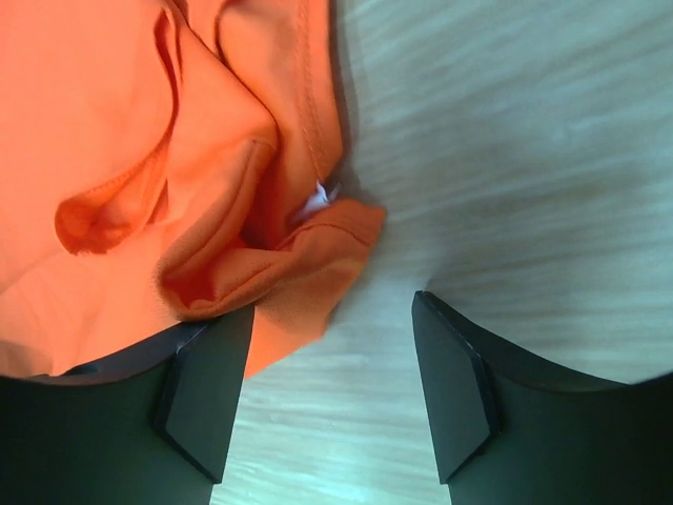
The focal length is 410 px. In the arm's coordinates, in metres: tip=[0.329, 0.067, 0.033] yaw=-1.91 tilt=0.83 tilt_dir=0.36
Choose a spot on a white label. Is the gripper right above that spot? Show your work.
White label: at (315, 198)
Where the gripper would land: (341, 295)
Error right in the picture ≈ -0.014 m
Error up in the picture ≈ 0.036 m
Picture right, in the arm's axes = (cos(yaw), sin(yaw)) = (cos(-1.91), sin(-1.91)) = (-0.333, -0.943)
Picture up, in the arm's axes = (-sin(yaw), cos(yaw)) = (0.943, -0.333)
Move = error right · picture right + error up · picture up = -0.014 · (-0.333, -0.943) + 0.036 · (0.943, -0.333) = (0.039, 0.001) m
Goal = tip + move = (0.329, 0.067) + (0.039, 0.001) = (0.368, 0.068) m
Length of the move = √(0.039² + 0.001²) = 0.039 m
Lined up (within 0.02 m)? 0.039 ≥ 0.02, so no
